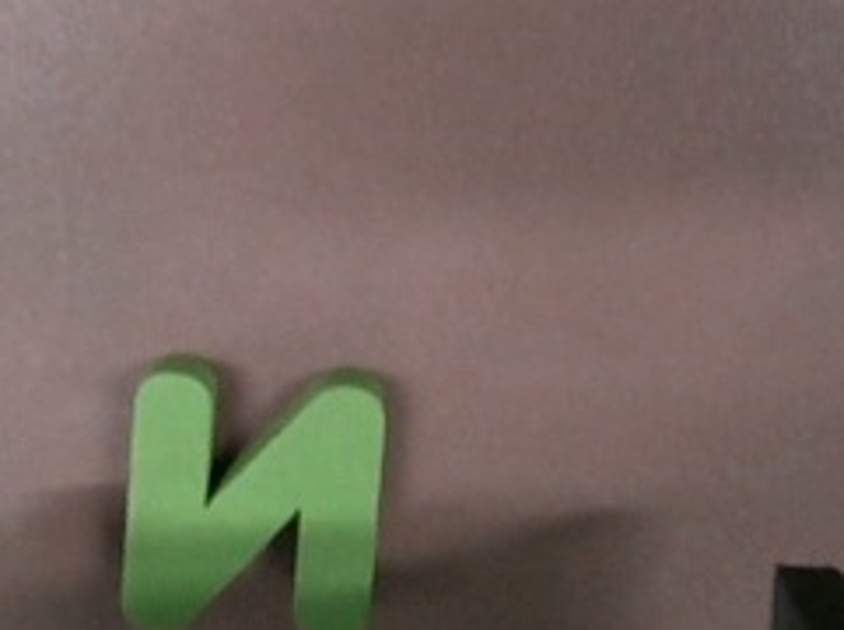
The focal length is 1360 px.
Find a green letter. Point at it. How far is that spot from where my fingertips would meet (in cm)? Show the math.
Where the fingertips would meet: pixel (373, 629), depth: about 16.4 cm
Green letter: pixel (313, 470), depth: about 16.1 cm
Ahead = object depth - fingertip depth = 16.1 - 16.4 = -0.3 cm
Right of the fingertips: about -0.7 cm
Down from the fingertips: about -2.0 cm
Straight-line distance = sqrt(ahead^2 + right^2 + down^2) = sqrt((-0.3)^2 + (-0.7)^2 + (-2.0)^2) = 2.1 cm
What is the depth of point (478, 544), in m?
0.17
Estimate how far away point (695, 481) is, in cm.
17.2
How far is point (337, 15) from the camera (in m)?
0.17
